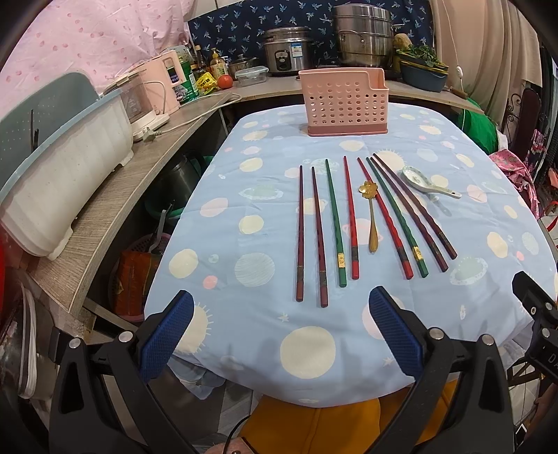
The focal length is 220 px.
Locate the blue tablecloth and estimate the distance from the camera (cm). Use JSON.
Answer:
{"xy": [265, 342], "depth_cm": 18.7}

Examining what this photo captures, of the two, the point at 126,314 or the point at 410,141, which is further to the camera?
the point at 126,314

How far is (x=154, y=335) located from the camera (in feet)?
0.222

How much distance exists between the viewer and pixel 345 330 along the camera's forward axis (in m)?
0.181

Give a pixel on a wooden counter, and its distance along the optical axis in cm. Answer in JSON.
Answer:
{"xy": [115, 206], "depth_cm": 28.1}

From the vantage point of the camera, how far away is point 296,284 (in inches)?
8.81

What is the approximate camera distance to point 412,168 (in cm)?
30.3

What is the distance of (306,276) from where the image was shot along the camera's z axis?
228mm

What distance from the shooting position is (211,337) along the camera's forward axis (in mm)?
196

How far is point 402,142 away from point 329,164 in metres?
0.183

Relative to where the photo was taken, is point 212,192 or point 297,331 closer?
point 297,331

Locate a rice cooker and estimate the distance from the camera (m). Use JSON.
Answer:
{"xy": [288, 51], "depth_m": 0.722}

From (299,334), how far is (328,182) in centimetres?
23.0

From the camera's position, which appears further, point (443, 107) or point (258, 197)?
point (443, 107)

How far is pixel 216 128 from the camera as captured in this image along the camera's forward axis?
739mm

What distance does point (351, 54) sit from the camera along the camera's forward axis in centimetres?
66.4

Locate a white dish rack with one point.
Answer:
[66, 185]

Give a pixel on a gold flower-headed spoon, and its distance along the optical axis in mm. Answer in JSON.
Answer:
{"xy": [372, 220], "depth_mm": 261}

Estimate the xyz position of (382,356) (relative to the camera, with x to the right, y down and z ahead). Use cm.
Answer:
(9.5, 12.0, 15.6)

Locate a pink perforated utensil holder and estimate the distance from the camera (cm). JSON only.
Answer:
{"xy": [344, 103], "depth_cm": 36.9}

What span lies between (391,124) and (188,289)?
0.543 meters

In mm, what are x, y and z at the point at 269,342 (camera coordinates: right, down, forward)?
(-10, 112, 187)

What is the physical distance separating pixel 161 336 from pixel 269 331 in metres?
0.142
